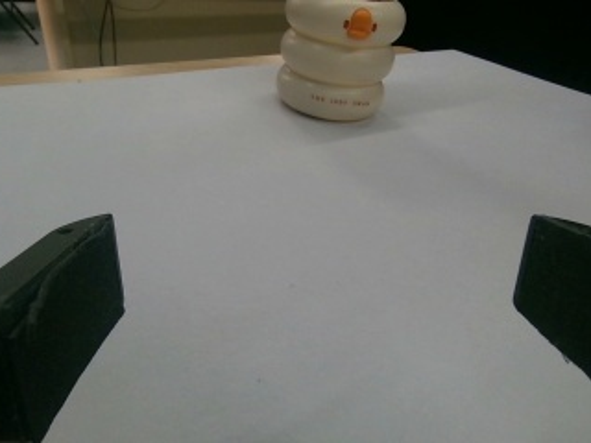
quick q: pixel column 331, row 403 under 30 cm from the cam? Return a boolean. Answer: true
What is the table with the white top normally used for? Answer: Putting things on
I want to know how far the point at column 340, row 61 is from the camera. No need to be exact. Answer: about 33 cm
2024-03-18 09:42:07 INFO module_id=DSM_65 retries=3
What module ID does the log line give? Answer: DSM_65
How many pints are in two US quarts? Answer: Four pints
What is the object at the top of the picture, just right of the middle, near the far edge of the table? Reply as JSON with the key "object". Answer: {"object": "cream object shaped like stacked rings with an orange duck beak"}
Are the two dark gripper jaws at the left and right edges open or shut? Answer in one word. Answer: Open
